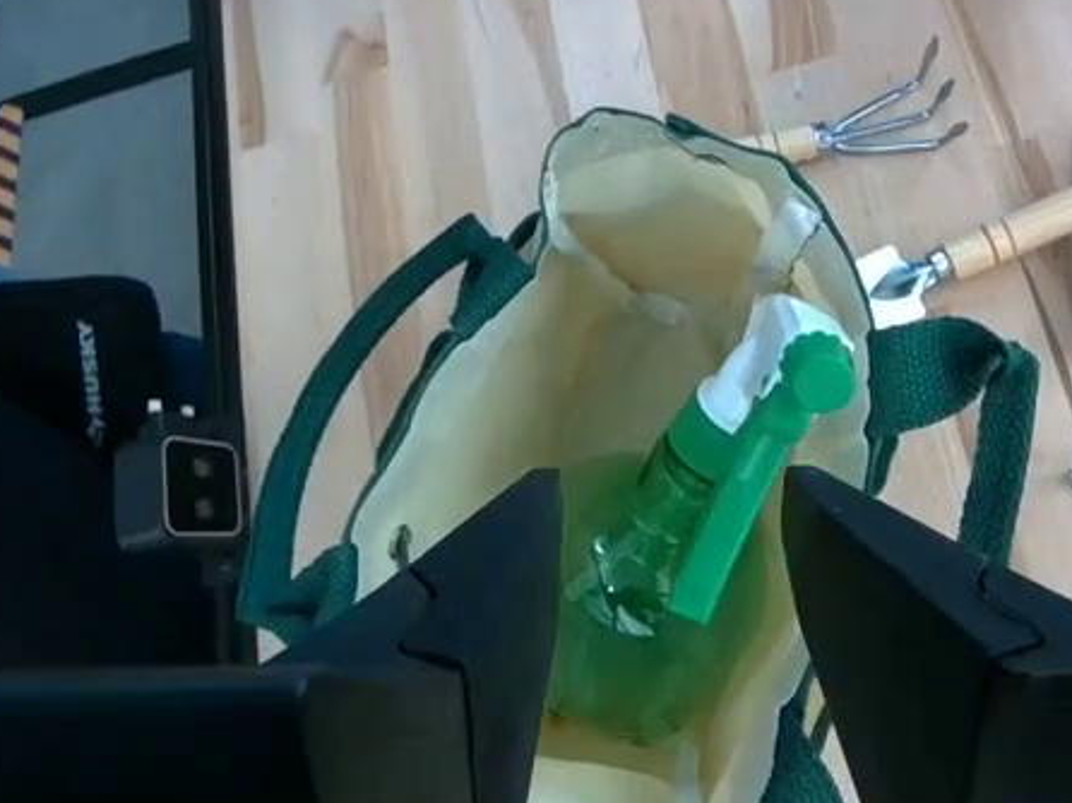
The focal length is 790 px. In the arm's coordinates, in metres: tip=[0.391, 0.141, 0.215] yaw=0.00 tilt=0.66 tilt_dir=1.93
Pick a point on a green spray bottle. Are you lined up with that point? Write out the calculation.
Green spray bottle: pixel (727, 489)
Spot straight below the gripper: (747, 533)
Offset right in the image ≈ -0.005 m
Offset up in the image ≈ 0.010 m
Image right, in the arm's axes = (cos(yaw), sin(yaw)) = (cos(0.00), sin(0.00)) = (1.000, 0.000)
Image up, in the arm's axes = (-sin(yaw), cos(yaw)) = (0.000, 1.000)
Move = offset right · image right + offset up · image up = -0.005 · (1.000, 0.000) + 0.010 · (0.000, 1.000) = (-0.005, 0.010) m
New position = tip + move = (0.391, 0.141) + (-0.005, 0.010) = (0.386, 0.151) m
Distance to move = √((-0.005)² + 0.010²) = 0.011 m
Lined up (within 0.02 m)? 0.011 < 0.02, so yes
